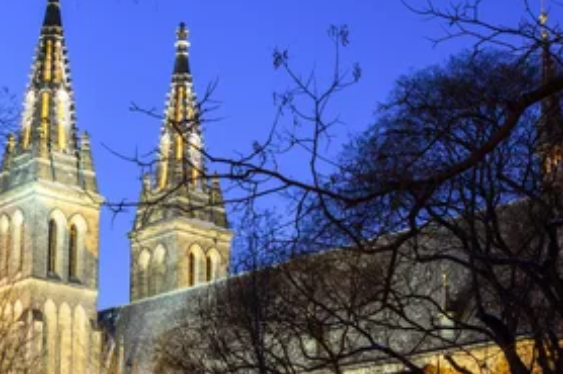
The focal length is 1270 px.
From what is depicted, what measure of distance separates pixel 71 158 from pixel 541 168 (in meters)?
62.2

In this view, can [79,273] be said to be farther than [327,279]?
Yes

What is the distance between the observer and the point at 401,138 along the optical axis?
1797 cm

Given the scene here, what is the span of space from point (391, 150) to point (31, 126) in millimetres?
60801

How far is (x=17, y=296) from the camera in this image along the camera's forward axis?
75.2 metres

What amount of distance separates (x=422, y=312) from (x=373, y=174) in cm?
4413

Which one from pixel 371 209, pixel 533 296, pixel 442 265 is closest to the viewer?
pixel 371 209

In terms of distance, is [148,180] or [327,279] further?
[148,180]

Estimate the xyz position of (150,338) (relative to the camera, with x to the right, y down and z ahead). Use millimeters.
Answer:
(-7692, 8944, 74270)

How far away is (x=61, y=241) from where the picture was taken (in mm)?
78585

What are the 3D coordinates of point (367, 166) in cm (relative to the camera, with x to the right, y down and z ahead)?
(119, -28, 1783)

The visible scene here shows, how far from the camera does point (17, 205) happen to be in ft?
257

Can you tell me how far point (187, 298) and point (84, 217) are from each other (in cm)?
1059

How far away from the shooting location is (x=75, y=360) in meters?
76.6

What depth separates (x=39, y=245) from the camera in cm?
7701

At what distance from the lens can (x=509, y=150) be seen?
62.2 ft

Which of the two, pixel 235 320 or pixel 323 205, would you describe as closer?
pixel 323 205

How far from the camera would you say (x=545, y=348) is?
19.7 meters

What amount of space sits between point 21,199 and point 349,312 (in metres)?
61.4

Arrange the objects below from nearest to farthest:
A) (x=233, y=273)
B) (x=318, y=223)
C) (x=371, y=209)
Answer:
1. (x=371, y=209)
2. (x=318, y=223)
3. (x=233, y=273)

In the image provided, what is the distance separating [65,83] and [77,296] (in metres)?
13.1

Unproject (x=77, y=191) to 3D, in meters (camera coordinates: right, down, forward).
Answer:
(-12.56, 0.24, 78.00)

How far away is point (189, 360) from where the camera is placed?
29813 millimetres
